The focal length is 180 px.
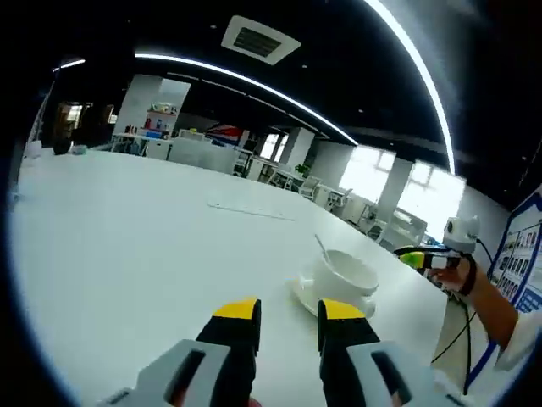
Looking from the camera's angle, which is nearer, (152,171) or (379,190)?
(152,171)

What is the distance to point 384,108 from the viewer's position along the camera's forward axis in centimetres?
245.8

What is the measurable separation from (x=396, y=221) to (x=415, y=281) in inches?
53.33

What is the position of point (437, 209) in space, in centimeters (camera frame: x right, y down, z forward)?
(368.0, -27.0, 313.3)

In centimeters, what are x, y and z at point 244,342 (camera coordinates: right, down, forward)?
(-1.8, 5.6, 6.7)

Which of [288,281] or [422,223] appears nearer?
[288,281]

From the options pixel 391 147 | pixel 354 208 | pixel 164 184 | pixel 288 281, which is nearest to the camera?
pixel 288 281

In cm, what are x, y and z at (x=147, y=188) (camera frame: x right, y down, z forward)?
(-38.7, -8.9, 39.4)

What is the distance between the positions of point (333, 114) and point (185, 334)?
4.831 meters

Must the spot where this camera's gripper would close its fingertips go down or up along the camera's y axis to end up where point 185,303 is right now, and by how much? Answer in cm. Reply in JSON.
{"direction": "down", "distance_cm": 4.5}

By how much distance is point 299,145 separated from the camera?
6023mm

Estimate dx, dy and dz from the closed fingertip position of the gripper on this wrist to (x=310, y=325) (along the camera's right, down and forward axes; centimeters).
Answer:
(3.8, 9.0, 8.5)

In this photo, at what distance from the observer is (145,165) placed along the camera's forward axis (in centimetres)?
57.7

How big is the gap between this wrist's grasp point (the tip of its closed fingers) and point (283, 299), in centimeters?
13.4

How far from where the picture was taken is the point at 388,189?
4387 mm

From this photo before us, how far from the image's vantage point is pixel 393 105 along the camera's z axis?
222.4cm

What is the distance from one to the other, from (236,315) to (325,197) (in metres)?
4.463

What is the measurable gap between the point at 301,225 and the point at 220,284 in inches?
16.49

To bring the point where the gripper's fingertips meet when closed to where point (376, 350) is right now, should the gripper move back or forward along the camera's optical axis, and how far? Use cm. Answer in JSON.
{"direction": "back", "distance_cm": 7.5}

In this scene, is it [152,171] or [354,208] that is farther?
[354,208]

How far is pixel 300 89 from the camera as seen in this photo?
10.051 ft

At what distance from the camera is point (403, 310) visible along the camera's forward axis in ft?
0.989

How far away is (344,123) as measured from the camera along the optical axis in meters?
4.118

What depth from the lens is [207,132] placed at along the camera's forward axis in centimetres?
471.2

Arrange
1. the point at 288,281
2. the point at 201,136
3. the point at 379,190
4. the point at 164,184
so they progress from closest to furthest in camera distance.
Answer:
1. the point at 288,281
2. the point at 164,184
3. the point at 201,136
4. the point at 379,190

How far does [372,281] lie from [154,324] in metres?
0.287

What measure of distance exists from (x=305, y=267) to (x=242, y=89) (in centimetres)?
518.0
